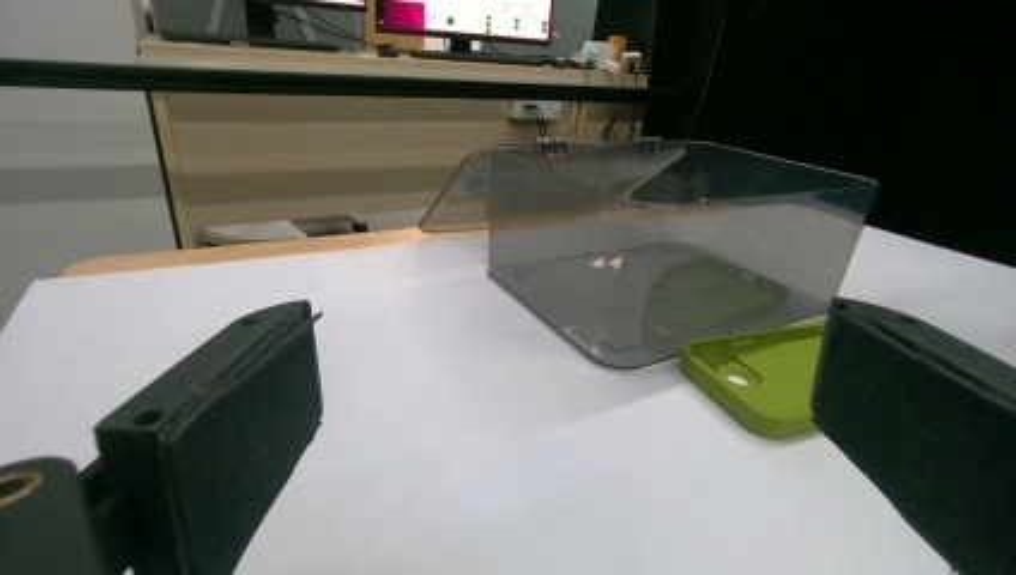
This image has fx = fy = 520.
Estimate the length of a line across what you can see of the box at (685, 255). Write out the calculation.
True size: about 25.5 cm
Edges: (490, 255), (851, 255)
Size in the image = 851 - 490 = 361 px
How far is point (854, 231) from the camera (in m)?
0.352
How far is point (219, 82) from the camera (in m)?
0.940
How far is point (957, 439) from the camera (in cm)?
6.4
